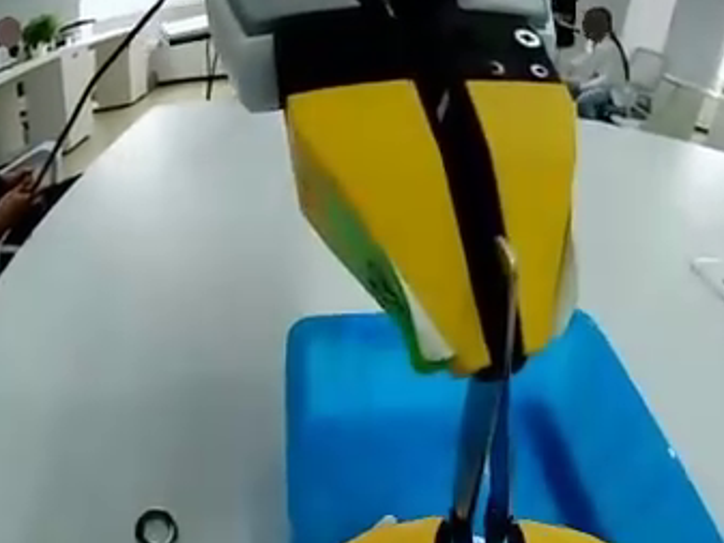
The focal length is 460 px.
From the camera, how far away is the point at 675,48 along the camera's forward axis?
9.340 feet

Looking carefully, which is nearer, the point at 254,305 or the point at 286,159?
the point at 254,305

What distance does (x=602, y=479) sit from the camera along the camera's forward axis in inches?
5.65

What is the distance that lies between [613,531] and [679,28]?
4.209 metres

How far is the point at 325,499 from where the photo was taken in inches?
6.23

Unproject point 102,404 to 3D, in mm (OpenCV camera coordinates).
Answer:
(-133, 59, 193)

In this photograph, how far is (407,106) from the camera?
0.235 feet

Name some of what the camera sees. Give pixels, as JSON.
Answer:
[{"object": "tweezers", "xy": [486, 436]}]

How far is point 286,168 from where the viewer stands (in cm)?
41.6

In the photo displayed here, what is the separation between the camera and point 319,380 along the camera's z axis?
6.70 inches

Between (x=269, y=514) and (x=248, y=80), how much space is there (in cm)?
14.7

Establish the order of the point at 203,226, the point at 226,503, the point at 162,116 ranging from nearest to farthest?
the point at 226,503 → the point at 203,226 → the point at 162,116

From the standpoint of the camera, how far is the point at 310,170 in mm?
73

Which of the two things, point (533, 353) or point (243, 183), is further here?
point (243, 183)

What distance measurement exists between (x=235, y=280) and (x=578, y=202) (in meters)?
0.312

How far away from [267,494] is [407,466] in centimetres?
5.8

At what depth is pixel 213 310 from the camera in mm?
252

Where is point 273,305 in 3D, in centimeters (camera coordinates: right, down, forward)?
(-5.1, 1.8, 25.6)
